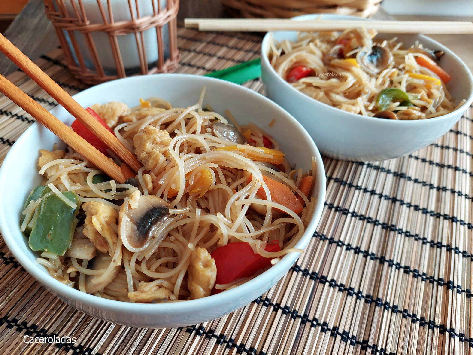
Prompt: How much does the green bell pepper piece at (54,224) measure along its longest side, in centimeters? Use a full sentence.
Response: End to end, the green bell pepper piece at (54,224) spans about 3cm.

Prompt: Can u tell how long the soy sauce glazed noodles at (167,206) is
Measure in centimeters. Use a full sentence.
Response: Lengthwise, the soy sauce glazed noodles at (167,206) comes in at around 14cm.

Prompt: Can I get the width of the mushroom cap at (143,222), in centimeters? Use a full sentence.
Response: Measured across, the mushroom cap at (143,222) comes to 3cm.

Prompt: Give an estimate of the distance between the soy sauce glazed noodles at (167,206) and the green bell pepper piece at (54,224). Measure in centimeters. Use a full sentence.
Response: The Euclidean distance from the soy sauce glazed noodles at (167,206) to the green bell pepper piece at (54,224) measures 5cm.

